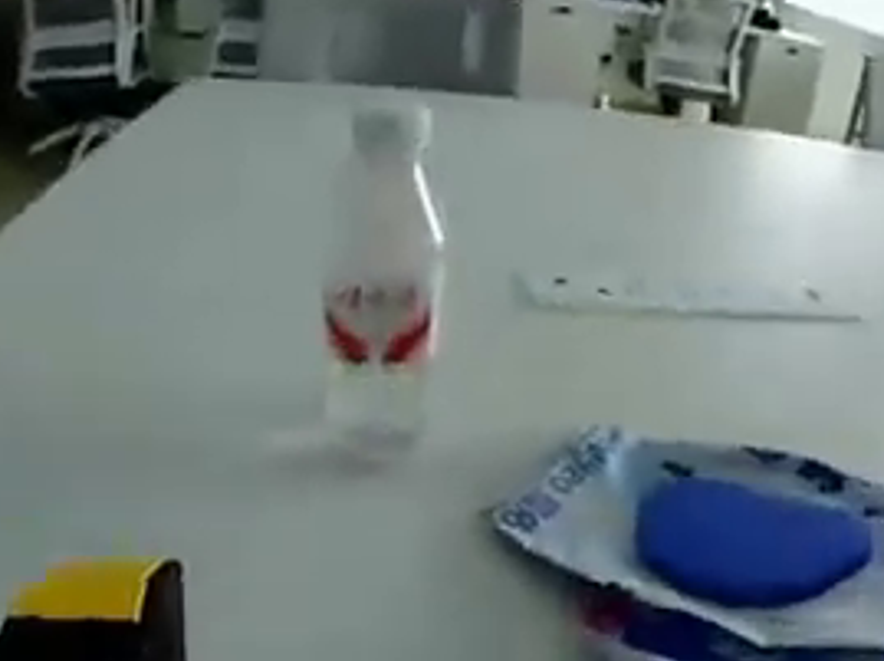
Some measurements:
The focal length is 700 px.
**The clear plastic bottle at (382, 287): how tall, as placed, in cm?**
16.8

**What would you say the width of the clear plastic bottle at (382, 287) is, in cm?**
4.9

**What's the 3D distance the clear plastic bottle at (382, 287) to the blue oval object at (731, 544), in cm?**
18.1

